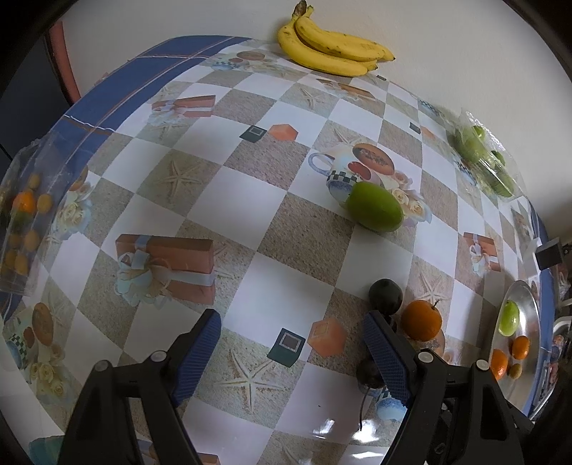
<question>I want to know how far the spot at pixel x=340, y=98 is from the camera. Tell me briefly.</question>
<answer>250mm from the camera.</answer>
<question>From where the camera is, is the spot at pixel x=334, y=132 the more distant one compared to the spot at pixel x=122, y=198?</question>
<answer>Yep</answer>
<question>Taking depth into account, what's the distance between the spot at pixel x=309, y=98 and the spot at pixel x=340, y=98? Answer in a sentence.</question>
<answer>I'd say 51mm.</answer>
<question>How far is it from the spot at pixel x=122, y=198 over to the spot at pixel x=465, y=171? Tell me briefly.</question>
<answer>approx 466mm</answer>
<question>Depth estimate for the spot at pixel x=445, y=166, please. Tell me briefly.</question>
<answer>Estimated at 245mm.</answer>
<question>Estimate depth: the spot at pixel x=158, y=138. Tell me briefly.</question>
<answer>Depth: 189mm.</answer>
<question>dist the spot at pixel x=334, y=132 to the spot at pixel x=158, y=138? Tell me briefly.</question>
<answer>~201mm</answer>
